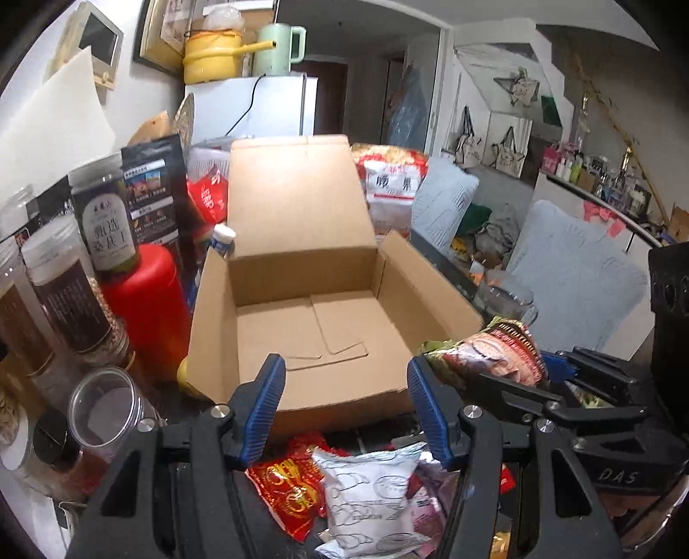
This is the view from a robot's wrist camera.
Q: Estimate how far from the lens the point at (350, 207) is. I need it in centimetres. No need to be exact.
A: 42 centimetres
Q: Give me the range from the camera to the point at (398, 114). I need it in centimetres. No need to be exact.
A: 183 centimetres
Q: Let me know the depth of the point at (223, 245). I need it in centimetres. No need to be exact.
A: 33 centimetres
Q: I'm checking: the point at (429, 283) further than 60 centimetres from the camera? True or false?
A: False
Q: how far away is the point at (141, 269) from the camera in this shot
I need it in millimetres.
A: 205 millimetres
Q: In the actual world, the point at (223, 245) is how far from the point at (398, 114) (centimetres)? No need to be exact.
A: 215 centimetres
